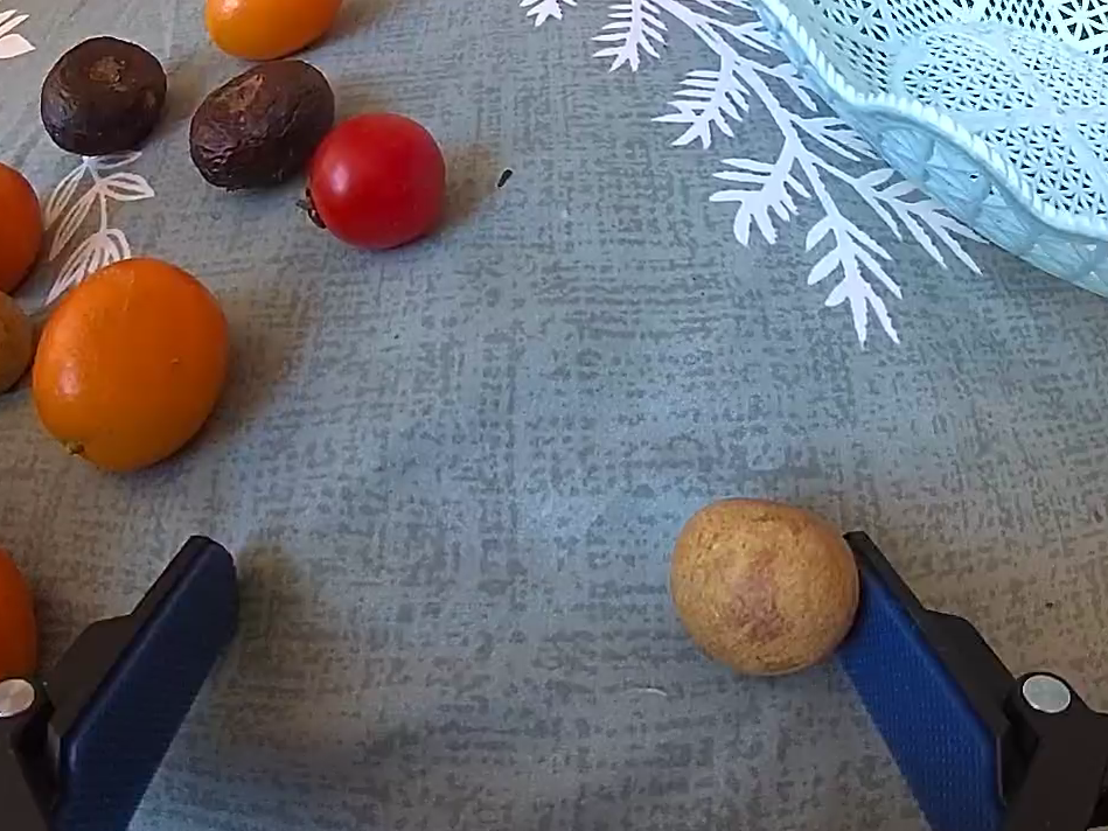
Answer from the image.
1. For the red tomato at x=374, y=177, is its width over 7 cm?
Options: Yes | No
No
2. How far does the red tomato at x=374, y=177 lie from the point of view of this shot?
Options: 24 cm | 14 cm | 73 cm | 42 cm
14 cm
